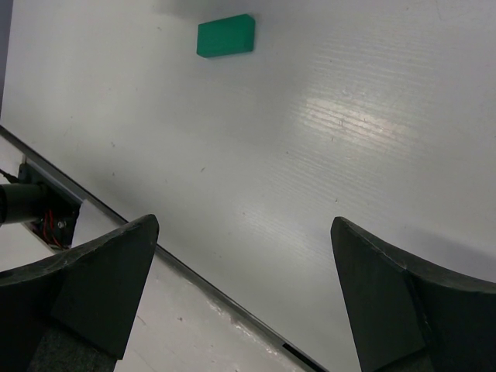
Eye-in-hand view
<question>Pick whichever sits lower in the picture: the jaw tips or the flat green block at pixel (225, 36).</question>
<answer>The jaw tips are lower in the picture.</answer>
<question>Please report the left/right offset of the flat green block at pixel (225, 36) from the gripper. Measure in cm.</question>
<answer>Probably 2.3 cm left.</answer>
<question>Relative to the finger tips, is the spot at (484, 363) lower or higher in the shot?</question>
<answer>In the shot, the spot at (484, 363) appears lower than the finger tips.</answer>
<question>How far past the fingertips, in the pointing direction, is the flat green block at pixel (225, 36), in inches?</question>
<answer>Still 8.1 in.</answer>
